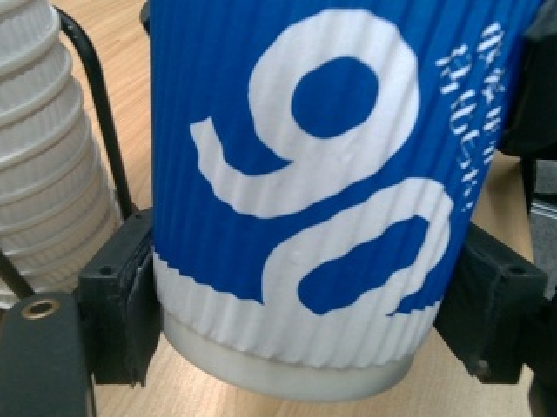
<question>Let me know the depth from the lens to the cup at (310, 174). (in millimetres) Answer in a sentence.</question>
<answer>In camera coordinates, the cup at (310, 174) has a depth of 52 mm.</answer>
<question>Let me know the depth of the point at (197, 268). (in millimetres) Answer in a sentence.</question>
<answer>In camera coordinates, the point at (197, 268) has a depth of 61 mm.</answer>
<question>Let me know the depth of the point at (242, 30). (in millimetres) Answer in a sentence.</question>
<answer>In camera coordinates, the point at (242, 30) has a depth of 46 mm.</answer>
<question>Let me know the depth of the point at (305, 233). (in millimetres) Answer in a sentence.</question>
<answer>In camera coordinates, the point at (305, 233) has a depth of 55 mm.</answer>
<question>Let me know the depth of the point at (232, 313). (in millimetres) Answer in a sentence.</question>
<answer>In camera coordinates, the point at (232, 313) has a depth of 62 mm.</answer>
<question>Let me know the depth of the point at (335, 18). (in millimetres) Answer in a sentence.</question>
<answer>In camera coordinates, the point at (335, 18) has a depth of 45 mm.</answer>
